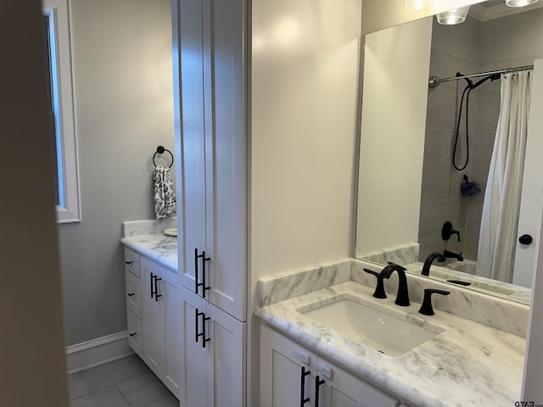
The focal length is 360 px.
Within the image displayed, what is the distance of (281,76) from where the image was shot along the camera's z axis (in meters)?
1.43

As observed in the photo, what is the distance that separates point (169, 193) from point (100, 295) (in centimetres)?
91

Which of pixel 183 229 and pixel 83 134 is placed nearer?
pixel 183 229

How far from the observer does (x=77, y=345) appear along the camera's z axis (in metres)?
2.60

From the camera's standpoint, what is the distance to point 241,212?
142cm

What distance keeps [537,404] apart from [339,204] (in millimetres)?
1124

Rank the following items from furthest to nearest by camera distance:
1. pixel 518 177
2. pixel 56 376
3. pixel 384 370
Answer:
pixel 518 177 > pixel 384 370 > pixel 56 376

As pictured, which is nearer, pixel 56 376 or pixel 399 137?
pixel 56 376

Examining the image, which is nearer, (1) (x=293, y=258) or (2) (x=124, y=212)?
(1) (x=293, y=258)

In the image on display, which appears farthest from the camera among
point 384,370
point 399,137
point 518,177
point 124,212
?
point 124,212

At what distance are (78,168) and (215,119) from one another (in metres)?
1.48

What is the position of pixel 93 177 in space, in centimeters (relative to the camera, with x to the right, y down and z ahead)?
(-127, -18, 257)

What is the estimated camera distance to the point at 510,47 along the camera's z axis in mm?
1327

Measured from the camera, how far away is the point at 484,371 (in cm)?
103

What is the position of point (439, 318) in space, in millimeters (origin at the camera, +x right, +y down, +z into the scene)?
(652, 445, 1396)

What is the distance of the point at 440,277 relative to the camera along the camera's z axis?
1.53 meters

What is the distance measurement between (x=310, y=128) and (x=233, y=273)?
696mm

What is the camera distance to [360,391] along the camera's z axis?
1.10 meters

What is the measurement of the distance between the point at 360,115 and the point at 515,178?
2.31ft

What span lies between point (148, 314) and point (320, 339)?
160 centimetres

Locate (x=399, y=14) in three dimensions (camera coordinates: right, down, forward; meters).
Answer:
(0.57, -0.84, 1.61)

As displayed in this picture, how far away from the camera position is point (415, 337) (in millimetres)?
1386

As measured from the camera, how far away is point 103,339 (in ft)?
8.88
